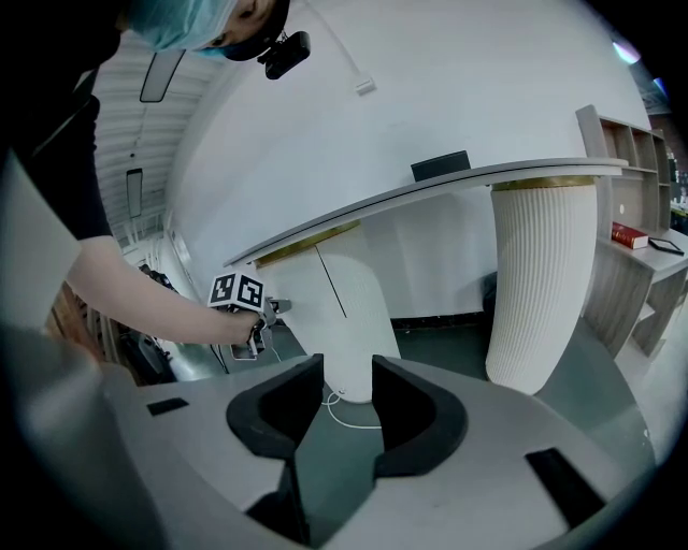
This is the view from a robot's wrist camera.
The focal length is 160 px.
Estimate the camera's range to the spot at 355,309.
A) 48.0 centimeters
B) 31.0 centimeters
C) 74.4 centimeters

A) 48.0 centimeters

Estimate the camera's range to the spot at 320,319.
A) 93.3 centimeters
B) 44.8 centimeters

B) 44.8 centimeters

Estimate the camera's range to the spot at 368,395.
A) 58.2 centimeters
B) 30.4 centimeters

A) 58.2 centimeters

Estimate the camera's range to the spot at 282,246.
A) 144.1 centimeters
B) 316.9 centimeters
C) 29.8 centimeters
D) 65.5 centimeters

C) 29.8 centimeters

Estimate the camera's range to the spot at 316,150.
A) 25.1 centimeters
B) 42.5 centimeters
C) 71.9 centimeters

C) 71.9 centimeters

